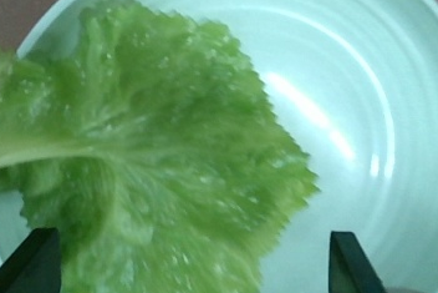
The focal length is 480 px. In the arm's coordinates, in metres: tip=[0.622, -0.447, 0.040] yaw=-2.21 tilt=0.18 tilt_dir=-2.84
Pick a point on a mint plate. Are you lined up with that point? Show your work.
Mint plate: pixel (395, 85)
Spot straight below the gripper: (187, 220)
Offset right in the picture ~ 0.089 m
Offset up in the picture ~ 0.049 m
Picture right, in the arm's axes = (cos(yaw), sin(yaw)) = (cos(-2.21), sin(-2.21)) = (-0.597, -0.803)
Picture up, in the arm's axes = (-sin(yaw), cos(yaw)) = (0.803, -0.597)
Move = offset right * picture right + offset up * picture up = 0.089 * (-0.597, -0.803) + 0.049 * (0.803, -0.597) = (-0.014, -0.101) m
Goal = tip + move = (0.622, -0.447) + (-0.014, -0.101) = (0.608, -0.548) m
Length of the move = sqrt((-0.014)**2 + (-0.101)**2) = 0.102 m
Lined up (within 0.02 m)? 0.102 >= 0.02, so no
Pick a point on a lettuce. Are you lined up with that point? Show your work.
Lettuce: pixel (152, 160)
Spot straight below the gripper: (187, 220)
Offset right in the picture ~ -0.012 m
Offset up in the picture ~ 0.027 m
Picture right, in the arm's axes = (cos(yaw), sin(yaw)) = (cos(-2.21), sin(-2.21)) = (-0.597, -0.803)
Picture up, in the arm's axes = (-sin(yaw), cos(yaw)) = (0.803, -0.597)
Move = offset right * picture right + offset up * picture up = -0.012 * (-0.597, -0.803) + 0.027 * (0.803, -0.597) = (0.029, -0.006) m
Goal = tip + move = (0.622, -0.447) + (0.029, -0.006) = (0.651, -0.453) m
Length of the move = sqrt(0.029**2 + (-0.006)**2) = 0.030 m
Lined up (within 0.02 m)? 0.030 >= 0.02, so no
